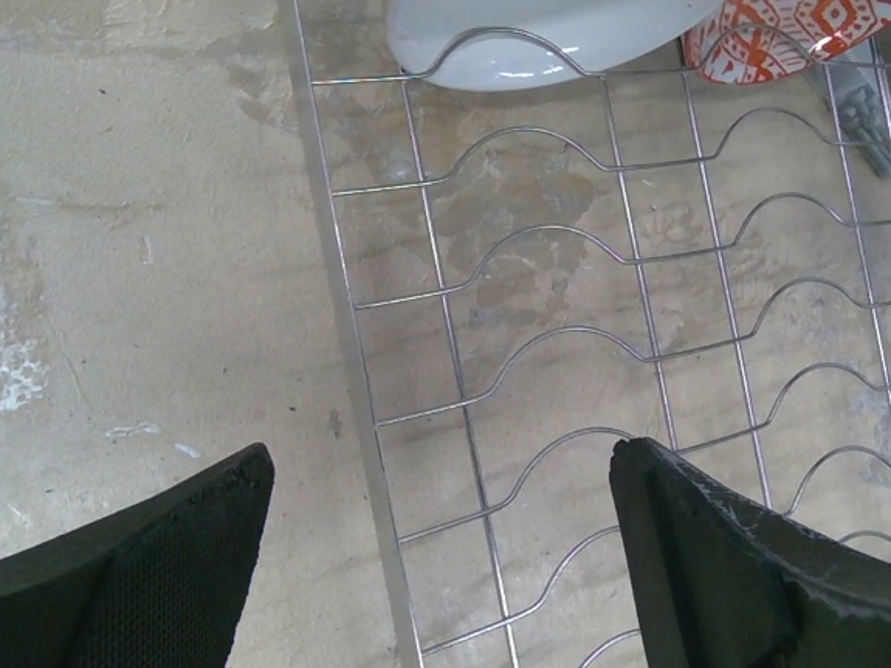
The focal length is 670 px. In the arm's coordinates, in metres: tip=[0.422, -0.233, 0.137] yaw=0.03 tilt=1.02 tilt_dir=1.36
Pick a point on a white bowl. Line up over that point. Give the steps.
White bowl: pixel (549, 17)
Spot straight below the gripper: (354, 447)
Error right in the picture: about 0.060 m
Error up in the picture: about 0.164 m
Picture right, in the arm's axes = (cos(yaw), sin(yaw)) = (cos(0.03), sin(0.03)) = (1.000, 0.030)
Picture up, in the arm's axes = (-sin(yaw), cos(yaw)) = (-0.030, 1.000)
Move = error right * picture right + error up * picture up = 0.060 * (1.000, 0.030) + 0.164 * (-0.030, 1.000) = (0.055, 0.166) m
New position = tip + move = (0.422, -0.233) + (0.055, 0.166) = (0.477, -0.067) m
Length of the move = sqrt(0.055^2 + 0.166^2) = 0.175 m
Lined up before the move (within 0.02 m)? 0.175 >= 0.02, so no
